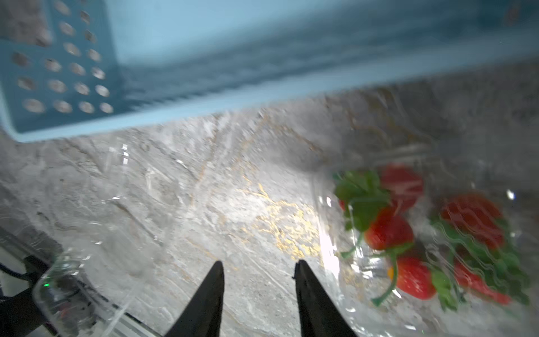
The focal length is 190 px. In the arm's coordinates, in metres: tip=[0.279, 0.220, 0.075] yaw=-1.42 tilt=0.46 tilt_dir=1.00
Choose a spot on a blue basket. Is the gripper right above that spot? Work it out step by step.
Blue basket: at (165, 60)
Going straight down, the gripper lands at: (292, 217)
Gap right in the picture ≈ -0.120 m
Gap up in the picture ≈ 0.125 m
Picture right, in the arm's axes = (cos(yaw), sin(yaw)) = (cos(-1.42), sin(-1.42)) = (0.150, -0.989)
Picture up, in the arm's axes = (-sin(yaw), cos(yaw)) = (0.989, 0.150)
Move = gap right × picture right + gap up × picture up = -0.120 × (0.150, -0.989) + 0.125 × (0.989, 0.150) = (0.106, 0.137) m
Target = tip + move = (0.279, 0.220) + (0.106, 0.137) = (0.385, 0.357) m
Distance to move = √(0.106² + 0.137²) = 0.173 m
Lined up (within 0.02 m)? 0.173 ≥ 0.02, so no
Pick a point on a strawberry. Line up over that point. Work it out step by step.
Strawberry: at (399, 174)
Going straight down, the gripper lands at: (292, 217)
Gap right in the picture ≈ 0.071 m
Gap up in the picture ≈ 0.041 m
Picture right, in the arm's axes = (cos(yaw), sin(yaw)) = (cos(-1.42), sin(-1.42)) = (0.150, -0.989)
Picture up, in the arm's axes = (-sin(yaw), cos(yaw)) = (0.989, 0.150)
Move = gap right × picture right + gap up × picture up = 0.071 × (0.150, -0.989) + 0.041 × (0.989, 0.150) = (0.051, -0.064) m
Target = tip + move = (0.279, 0.220) + (0.051, -0.064) = (0.330, 0.156) m
Distance to move = √(0.051² + (-0.064)²) = 0.082 m
Lined up before moving (within 0.02 m)? 0.082 ≥ 0.02, so no
